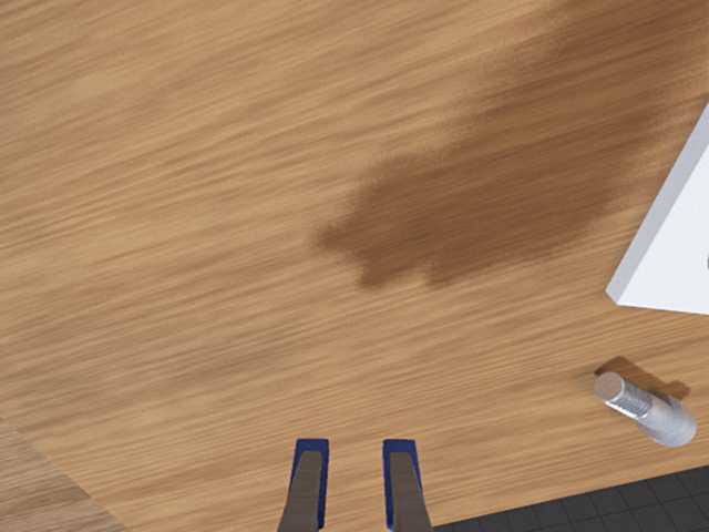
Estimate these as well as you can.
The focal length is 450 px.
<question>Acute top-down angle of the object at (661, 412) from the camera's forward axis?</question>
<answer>~51°</answer>
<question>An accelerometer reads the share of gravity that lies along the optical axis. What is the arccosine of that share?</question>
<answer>~32°</answer>
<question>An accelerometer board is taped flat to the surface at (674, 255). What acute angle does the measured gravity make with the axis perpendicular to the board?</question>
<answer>~0°</answer>
